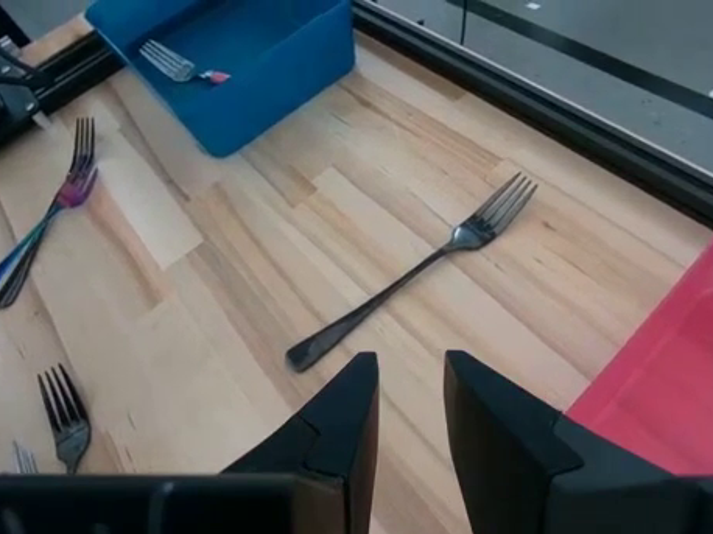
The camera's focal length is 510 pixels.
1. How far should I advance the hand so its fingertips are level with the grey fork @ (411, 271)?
About 23.3 cm.
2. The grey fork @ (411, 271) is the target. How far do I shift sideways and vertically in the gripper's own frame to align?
1.8 cm to the right, 5.8 cm down.
